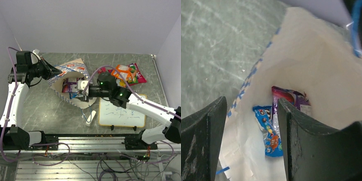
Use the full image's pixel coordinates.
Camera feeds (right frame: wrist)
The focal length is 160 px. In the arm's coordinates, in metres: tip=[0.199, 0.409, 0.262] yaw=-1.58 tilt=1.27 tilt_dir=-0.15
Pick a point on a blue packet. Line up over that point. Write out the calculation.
Blue packet: at (271, 133)
Where the gripper would land: (209, 123)
Gap right in the picture ≈ 0.130 m
Gap up in the picture ≈ -0.022 m
Picture right, in the arm's axes = (cos(yaw), sin(yaw)) = (cos(-1.58), sin(-1.58)) = (-0.009, -1.000)
Picture up, in the arm's axes = (-sin(yaw), cos(yaw)) = (1.000, -0.009)
Move = gap right × picture right + gap up × picture up = 0.130 × (-0.009, -1.000) + (-0.022) × (1.000, -0.009) = (-0.023, -0.130) m
Target = tip + move = (0.199, 0.409) + (-0.023, -0.130) = (0.176, 0.279) m
Length of the move = √((-0.023)² + (-0.130)²) = 0.132 m
Already lined up (within 0.02 m)? 0.132 ≥ 0.02, so no
